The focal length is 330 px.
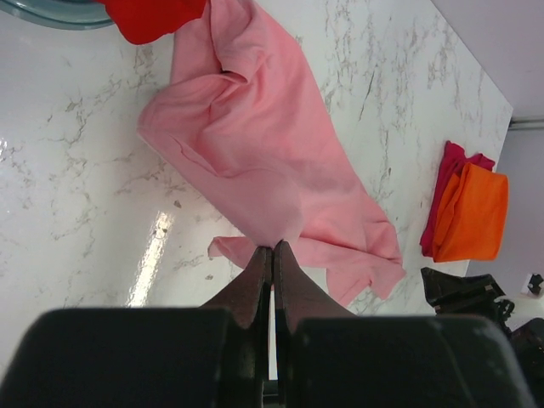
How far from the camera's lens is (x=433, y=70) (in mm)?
628

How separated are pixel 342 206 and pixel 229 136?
0.202 m

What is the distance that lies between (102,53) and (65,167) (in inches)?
4.57

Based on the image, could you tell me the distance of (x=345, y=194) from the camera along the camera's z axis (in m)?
0.476

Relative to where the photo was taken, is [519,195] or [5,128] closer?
[5,128]

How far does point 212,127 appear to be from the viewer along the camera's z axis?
349 mm

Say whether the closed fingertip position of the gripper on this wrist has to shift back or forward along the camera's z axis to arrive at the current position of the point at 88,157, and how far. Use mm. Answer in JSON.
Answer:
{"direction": "forward", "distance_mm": 179}

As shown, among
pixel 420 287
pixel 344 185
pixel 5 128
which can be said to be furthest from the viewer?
pixel 420 287

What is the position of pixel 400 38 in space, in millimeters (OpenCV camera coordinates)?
(212, -286, 565)

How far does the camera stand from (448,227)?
2.161ft

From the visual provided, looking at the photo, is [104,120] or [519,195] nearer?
[104,120]

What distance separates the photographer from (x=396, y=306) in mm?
672

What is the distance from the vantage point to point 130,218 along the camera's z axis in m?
0.359

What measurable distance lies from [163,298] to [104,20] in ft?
0.950

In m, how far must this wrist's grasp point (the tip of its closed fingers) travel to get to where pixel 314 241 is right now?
0.318

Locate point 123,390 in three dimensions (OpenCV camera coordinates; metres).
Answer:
(-0.013, 0.016, 0.029)

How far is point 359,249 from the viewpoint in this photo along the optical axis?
0.532 m

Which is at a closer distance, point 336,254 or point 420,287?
point 336,254

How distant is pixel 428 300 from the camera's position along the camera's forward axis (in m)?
0.523

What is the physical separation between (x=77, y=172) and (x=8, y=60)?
107mm

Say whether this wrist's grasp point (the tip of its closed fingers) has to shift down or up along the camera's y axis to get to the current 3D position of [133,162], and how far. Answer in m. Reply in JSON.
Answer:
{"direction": "up", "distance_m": 0.064}

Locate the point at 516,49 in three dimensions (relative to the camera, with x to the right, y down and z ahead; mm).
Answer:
(473, -307, 650)

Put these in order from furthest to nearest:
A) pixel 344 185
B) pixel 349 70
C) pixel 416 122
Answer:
pixel 416 122 → pixel 349 70 → pixel 344 185

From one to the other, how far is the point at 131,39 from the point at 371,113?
398 millimetres

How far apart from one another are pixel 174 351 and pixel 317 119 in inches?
17.39

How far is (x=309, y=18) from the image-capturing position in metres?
0.454

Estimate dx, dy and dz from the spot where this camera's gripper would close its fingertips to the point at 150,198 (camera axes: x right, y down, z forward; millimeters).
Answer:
(-139, -26, 220)
